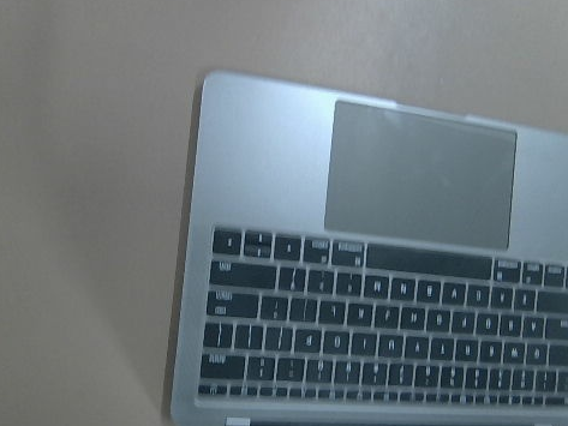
Question: From where this photo was taken, how far away is pixel 556,268? Tell me briefly.
Answer: Pixel 556,268 lies at roughly 16 in from the camera.

Question: Pixel 119,96 nearer to the lens than pixel 526,199?
Answer: Yes

Question: Distance of pixel 556,268 relative to pixel 353,304? Tell me briefly.
Answer: Measured point to point, pixel 353,304 and pixel 556,268 are 6 in apart.

Question: How far away from the viewer does pixel 383,223 sit? Tell me briefly.
Answer: The camera is separated from pixel 383,223 by 15 in.

Question: What distance is pixel 279,355 from the camera at? Tell me briefly.
Answer: The range from the camera to pixel 279,355 is 14 in.

Question: Could you work out the distance between pixel 119,96 and pixel 526,199? Tell me briefly.
Answer: Pixel 526,199 lies at a distance from pixel 119,96 of about 11 in.

Question: Depth estimate for pixel 353,304, please. Tell me briefly.
Answer: The range from the camera to pixel 353,304 is 14 in.

